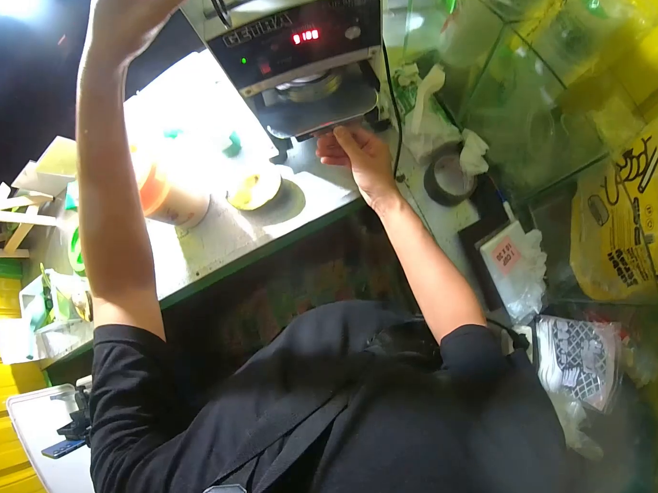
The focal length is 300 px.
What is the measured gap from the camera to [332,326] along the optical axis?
0.39 meters

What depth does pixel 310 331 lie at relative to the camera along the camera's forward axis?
0.39 metres

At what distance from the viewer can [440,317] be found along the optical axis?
1.303 feet

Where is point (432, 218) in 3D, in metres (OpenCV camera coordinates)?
(0.196, -0.053, 0.538)

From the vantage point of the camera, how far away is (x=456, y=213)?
533 mm

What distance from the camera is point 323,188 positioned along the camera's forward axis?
576mm

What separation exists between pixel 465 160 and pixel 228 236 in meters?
0.48

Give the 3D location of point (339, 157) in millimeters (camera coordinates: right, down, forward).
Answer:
(17, -140, 453)

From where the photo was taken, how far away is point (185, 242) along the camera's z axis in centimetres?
59.2

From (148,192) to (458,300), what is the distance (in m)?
0.49

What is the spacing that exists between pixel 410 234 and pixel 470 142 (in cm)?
24.2

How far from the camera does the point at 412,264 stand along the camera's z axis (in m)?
0.43

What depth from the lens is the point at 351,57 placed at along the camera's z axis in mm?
337

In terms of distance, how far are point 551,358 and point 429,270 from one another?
1.192 ft

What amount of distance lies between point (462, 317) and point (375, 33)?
0.40m

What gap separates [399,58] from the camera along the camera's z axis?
58.9cm

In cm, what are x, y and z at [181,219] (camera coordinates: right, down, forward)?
(-28.8, -5.3, 52.9)

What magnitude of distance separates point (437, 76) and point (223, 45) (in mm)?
315
